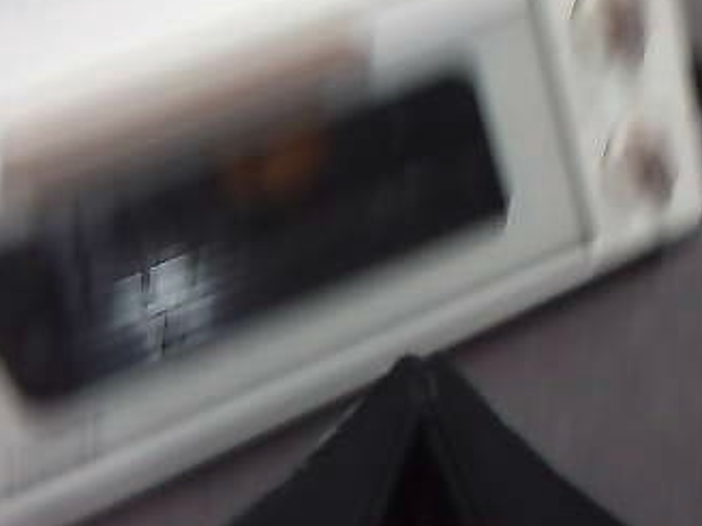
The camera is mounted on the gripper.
Q1. Range to the surface at <664, 107>?
[A] 28.1 centimetres
[B] 42.9 centimetres
A1. [B] 42.9 centimetres

Q2. Now determine: the surface at <367, 492> or the surface at <397, 18>, which is farther from the camera?
[A] the surface at <367, 492>
[B] the surface at <397, 18>
A2. [B] the surface at <397, 18>

Q3. So how far away from us is the surface at <435, 54> in this picture?
[A] 38.3 centimetres
[B] 9.0 centimetres
[C] 18.5 centimetres
A3. [A] 38.3 centimetres

Q4. Estimate how far from the lens the surface at <99, 223> is.
[A] 37.4 centimetres
[B] 17.7 centimetres
A4. [A] 37.4 centimetres

Q5. What's the 3D distance the surface at <367, 492> to the surface at <302, 229>?
[A] 31.3 centimetres
[B] 68.4 centimetres
[C] 14.4 centimetres
A5. [A] 31.3 centimetres

